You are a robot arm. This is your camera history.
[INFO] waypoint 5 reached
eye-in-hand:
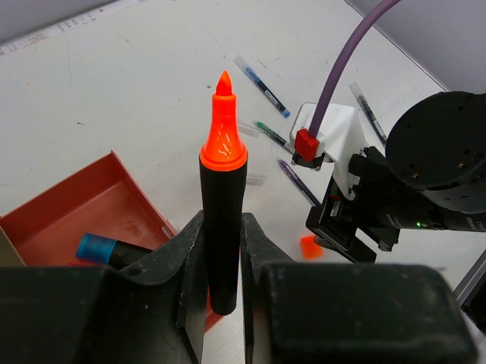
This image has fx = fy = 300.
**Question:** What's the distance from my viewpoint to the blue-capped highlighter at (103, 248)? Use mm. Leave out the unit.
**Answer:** 291

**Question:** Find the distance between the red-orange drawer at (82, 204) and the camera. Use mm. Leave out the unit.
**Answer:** 321

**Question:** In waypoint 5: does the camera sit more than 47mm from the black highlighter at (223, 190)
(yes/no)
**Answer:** Yes

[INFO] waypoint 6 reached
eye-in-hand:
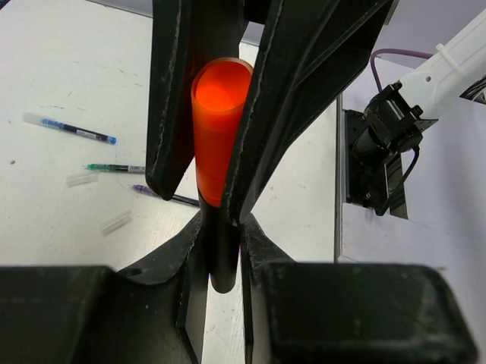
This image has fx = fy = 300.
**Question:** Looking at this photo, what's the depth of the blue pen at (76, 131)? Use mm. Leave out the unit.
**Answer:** 452

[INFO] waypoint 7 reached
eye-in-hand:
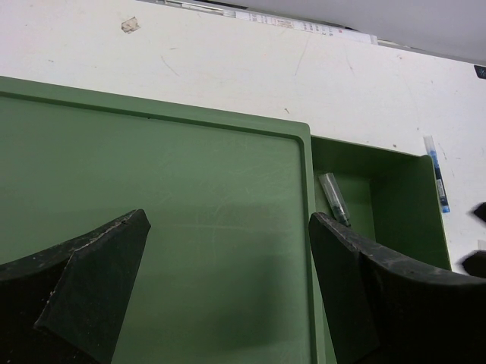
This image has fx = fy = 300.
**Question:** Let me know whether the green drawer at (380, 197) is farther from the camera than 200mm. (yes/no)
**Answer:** Yes

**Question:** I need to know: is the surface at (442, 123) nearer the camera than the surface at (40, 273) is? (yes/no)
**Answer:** No

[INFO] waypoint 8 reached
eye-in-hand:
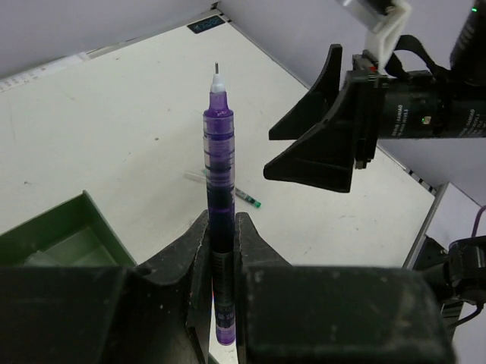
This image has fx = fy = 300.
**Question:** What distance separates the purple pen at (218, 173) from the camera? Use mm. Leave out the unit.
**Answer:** 98

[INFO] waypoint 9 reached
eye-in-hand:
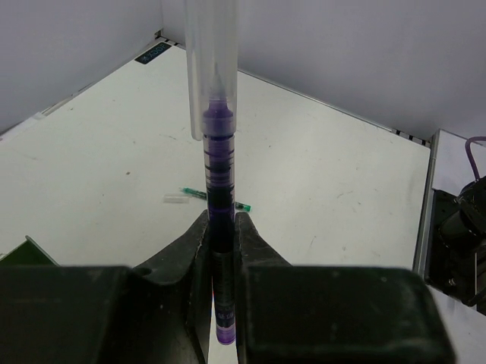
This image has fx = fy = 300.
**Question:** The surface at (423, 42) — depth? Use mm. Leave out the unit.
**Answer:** 568

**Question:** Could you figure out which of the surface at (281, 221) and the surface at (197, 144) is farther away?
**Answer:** surface at (197, 144)

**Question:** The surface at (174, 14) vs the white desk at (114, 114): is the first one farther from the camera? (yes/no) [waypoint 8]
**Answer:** Yes

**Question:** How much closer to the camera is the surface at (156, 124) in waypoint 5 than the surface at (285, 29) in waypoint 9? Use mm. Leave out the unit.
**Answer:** 214

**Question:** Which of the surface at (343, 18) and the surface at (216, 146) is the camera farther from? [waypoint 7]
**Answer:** surface at (343, 18)

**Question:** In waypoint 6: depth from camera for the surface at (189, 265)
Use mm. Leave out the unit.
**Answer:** 81

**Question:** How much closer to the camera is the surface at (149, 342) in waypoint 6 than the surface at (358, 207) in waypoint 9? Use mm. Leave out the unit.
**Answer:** 467

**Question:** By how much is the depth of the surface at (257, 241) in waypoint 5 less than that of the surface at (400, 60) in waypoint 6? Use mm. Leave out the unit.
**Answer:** 577

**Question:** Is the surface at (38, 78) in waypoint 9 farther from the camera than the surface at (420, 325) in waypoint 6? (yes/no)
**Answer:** Yes

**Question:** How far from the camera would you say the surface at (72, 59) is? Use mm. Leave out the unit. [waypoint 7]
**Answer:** 398

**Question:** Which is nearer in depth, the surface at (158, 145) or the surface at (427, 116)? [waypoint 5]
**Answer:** surface at (427, 116)

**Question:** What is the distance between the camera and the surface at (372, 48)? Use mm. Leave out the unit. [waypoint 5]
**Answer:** 593

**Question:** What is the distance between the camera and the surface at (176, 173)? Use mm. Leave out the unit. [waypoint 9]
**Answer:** 521

